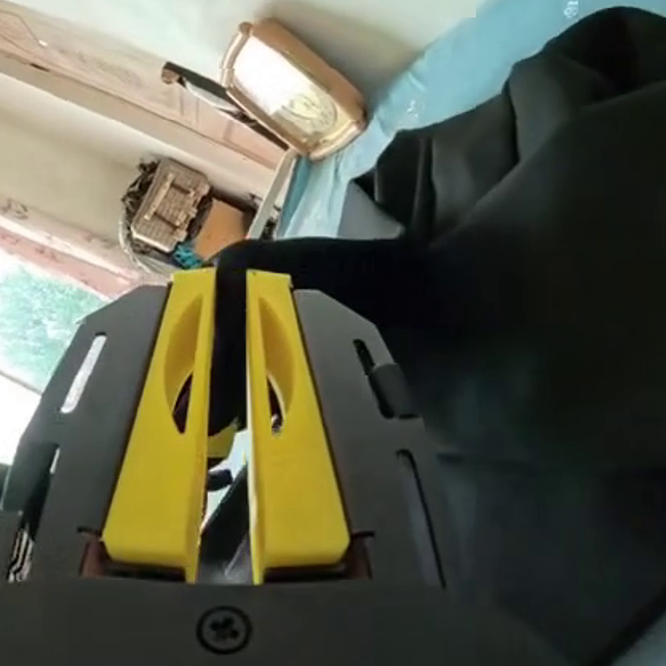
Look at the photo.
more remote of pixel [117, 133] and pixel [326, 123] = pixel [117, 133]
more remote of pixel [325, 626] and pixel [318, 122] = pixel [318, 122]
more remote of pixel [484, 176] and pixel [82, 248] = pixel [82, 248]
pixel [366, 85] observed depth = 874 millimetres
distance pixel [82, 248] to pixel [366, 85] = 2711 millimetres
